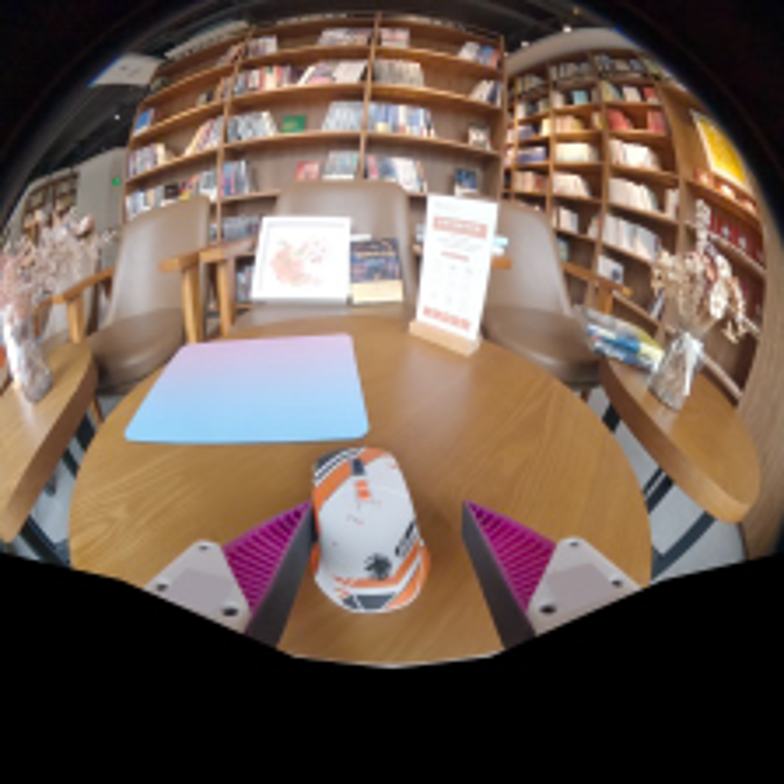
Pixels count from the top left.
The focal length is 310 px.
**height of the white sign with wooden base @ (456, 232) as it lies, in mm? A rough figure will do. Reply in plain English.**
It stands 197 mm high.

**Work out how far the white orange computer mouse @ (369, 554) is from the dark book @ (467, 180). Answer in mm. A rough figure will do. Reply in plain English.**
I'd say 2128 mm.

